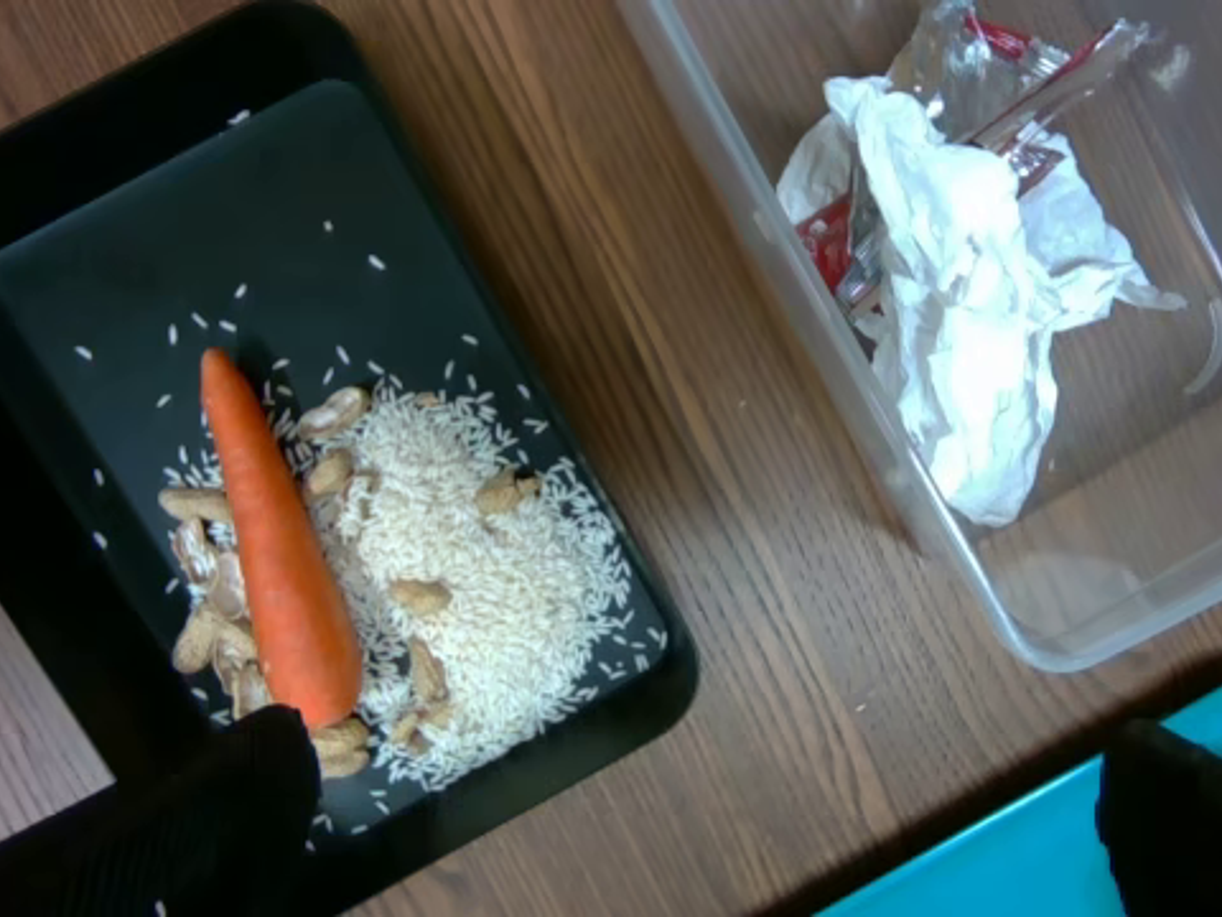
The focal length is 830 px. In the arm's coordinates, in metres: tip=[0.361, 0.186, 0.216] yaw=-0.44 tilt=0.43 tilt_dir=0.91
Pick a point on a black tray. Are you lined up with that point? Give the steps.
Black tray: at (143, 202)
Going straight down, the gripper lands at: (647, 525)
Error right in the picture ≈ -0.179 m
Error up in the picture ≈ 0.116 m
Picture right, in the arm's axes = (cos(yaw), sin(yaw)) = (cos(-0.44), sin(-0.44)) = (0.905, -0.426)
Picture up, in the arm's axes = (-sin(yaw), cos(yaw)) = (0.426, 0.905)
Move = error right * picture right + error up * picture up = -0.179 * (0.905, -0.426) + 0.116 * (0.426, 0.905) = (-0.113, 0.181) m
Target = tip + move = (0.361, 0.186) + (-0.113, 0.181) = (0.248, 0.367) m
Distance to move = sqrt((-0.113)^2 + 0.181^2) = 0.213 m
Lined up (within 0.02 m)? 0.213 >= 0.02, so no
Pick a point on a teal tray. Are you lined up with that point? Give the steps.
Teal tray: at (1022, 864)
Going straight down, the gripper lands at: (647, 525)
Error right in the picture ≈ 0.152 m
Error up in the picture ≈ -0.136 m
Picture right, in the arm's axes = (cos(yaw), sin(yaw)) = (cos(-0.44), sin(-0.44)) = (0.905, -0.426)
Picture up, in the arm's axes = (-sin(yaw), cos(yaw)) = (0.426, 0.905)
Move = error right * picture right + error up * picture up = 0.152 * (0.905, -0.426) + (-0.136) * (0.426, 0.905) = (0.080, -0.188) m
Target = tip + move = (0.361, 0.186) + (0.080, -0.188) = (0.441, -0.002) m
Distance to move = sqrt(0.080^2 + (-0.188)^2) = 0.204 m
Lined up (within 0.02 m)? 0.204 >= 0.02, so no
